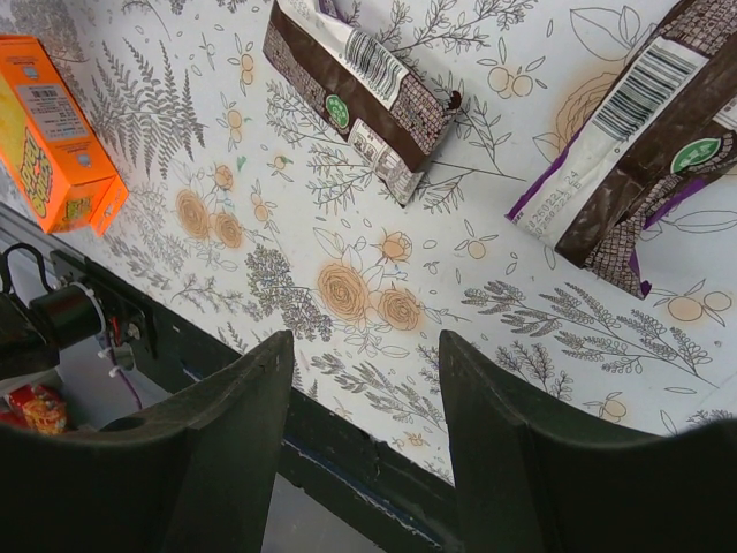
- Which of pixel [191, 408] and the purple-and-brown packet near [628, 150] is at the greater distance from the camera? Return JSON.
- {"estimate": "purple-and-brown packet near [628, 150]"}
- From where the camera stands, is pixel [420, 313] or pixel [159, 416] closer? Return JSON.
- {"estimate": "pixel [159, 416]"}
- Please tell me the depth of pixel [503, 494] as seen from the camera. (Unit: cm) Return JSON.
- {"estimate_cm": 7.6}
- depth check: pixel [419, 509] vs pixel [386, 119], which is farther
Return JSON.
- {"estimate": "pixel [419, 509]"}
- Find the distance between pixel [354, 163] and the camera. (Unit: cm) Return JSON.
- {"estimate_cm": 24.4}
